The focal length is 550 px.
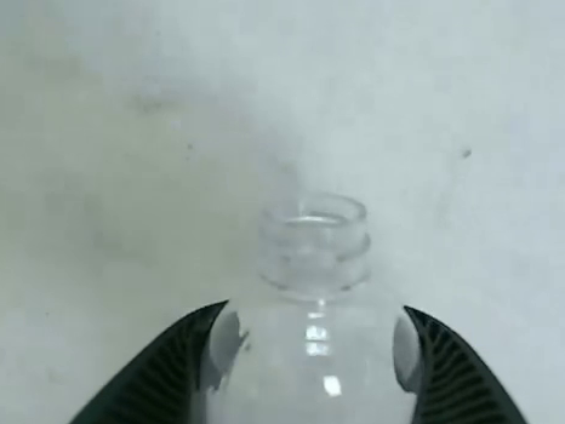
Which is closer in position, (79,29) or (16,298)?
(79,29)

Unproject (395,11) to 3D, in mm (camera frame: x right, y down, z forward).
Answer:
(23, -41, 112)

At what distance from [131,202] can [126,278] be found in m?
0.022

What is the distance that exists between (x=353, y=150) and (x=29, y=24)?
0.242ft

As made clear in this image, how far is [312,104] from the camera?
0.397ft

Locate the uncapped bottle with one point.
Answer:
[315,389]

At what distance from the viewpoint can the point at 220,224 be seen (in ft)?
0.442

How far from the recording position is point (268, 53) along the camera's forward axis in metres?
0.117

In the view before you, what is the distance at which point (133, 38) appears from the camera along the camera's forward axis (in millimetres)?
118

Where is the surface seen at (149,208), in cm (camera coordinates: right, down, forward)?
(-3.2, -0.1, 13.5)

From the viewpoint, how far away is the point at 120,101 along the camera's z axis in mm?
124

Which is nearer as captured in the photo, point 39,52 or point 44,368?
point 39,52

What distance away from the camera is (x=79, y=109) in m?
0.126

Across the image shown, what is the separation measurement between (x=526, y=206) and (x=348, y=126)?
0.154 feet

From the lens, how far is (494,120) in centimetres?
12.0

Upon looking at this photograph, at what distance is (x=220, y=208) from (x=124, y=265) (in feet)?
0.101

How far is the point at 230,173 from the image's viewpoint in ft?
0.424
